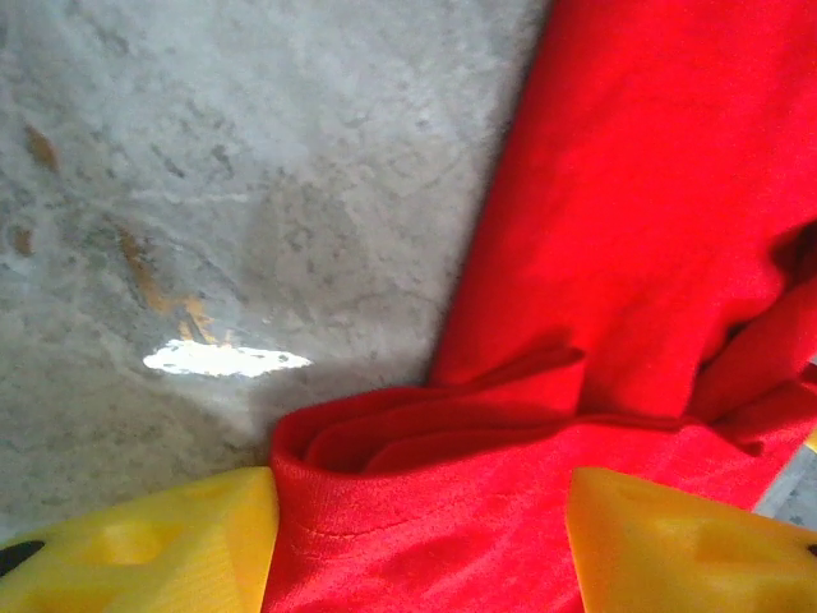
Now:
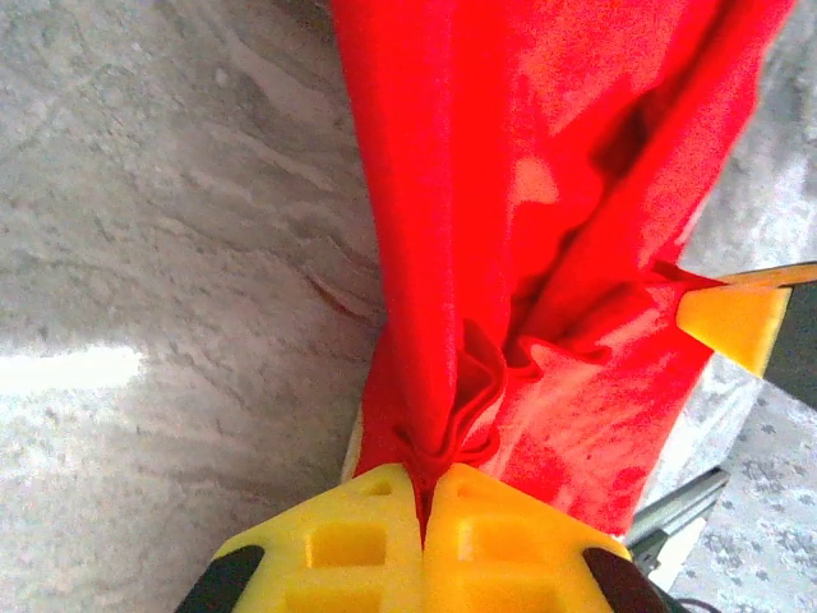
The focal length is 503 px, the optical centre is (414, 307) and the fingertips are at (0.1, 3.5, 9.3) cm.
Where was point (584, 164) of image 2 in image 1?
[766, 259]
